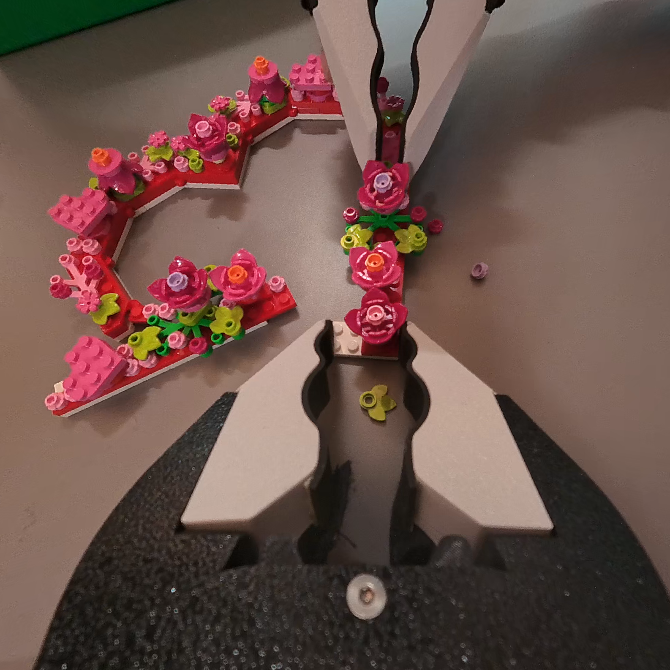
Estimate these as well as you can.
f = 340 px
Q: Is the surface at column 366, row 146 nearer to the point the photo was taken from than the surface at column 534, row 69? (Y/N)
A: Y
Q: For this image, determine the depth of the grey bench at pixel column 594, row 305. Give it in mm.
A: 150
Q: Work out how far the surface at column 451, row 115 is from the camera's viewpoint. Give it in mm.
A: 209
Q: How far is the surface at column 589, row 297 from where the picture was taken? Give it in mm.
A: 152
